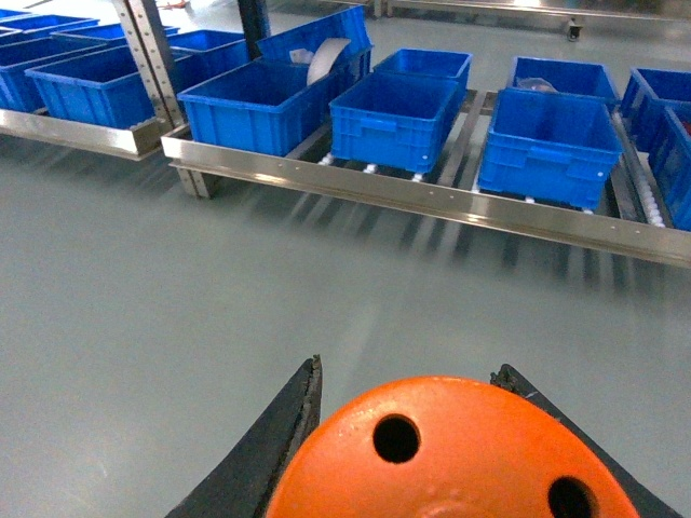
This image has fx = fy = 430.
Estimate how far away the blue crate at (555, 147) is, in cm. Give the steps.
Physical size: about 31.5 cm
Opposite edges: (488, 135), (617, 159)
Size in pixels = sqrt((617 - 488)^2 + (159 - 135)^2) = 131 px
Depth = focal length * physical size / size in pixels = 430 * 31.5 / 131 = 103.4 cm
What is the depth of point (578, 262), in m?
1.475
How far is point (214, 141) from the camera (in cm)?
138.8
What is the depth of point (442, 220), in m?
1.636
